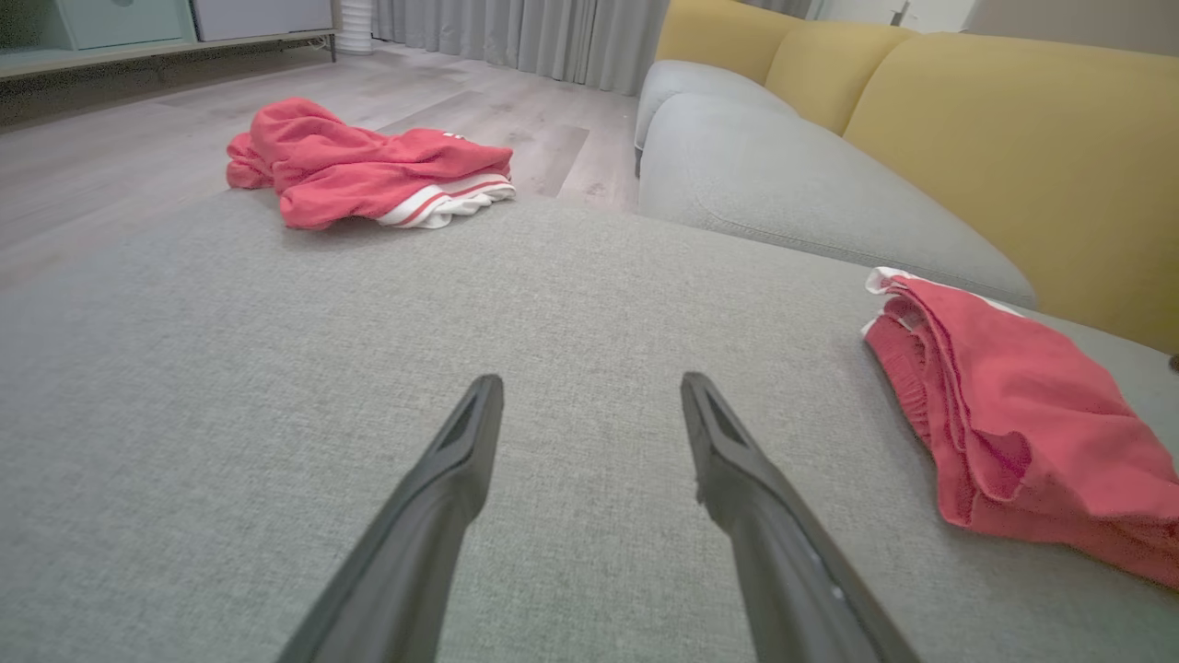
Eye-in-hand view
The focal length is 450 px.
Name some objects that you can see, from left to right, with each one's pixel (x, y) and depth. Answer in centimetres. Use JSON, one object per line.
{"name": "red folded garment", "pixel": [323, 170], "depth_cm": 30.8}
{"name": "gray curtain", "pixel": [601, 44], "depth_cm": 317.3}
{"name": "red folded garment", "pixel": [1028, 437], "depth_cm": 17.5}
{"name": "yellow and gray sofa", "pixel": [1042, 176], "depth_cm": 71.9}

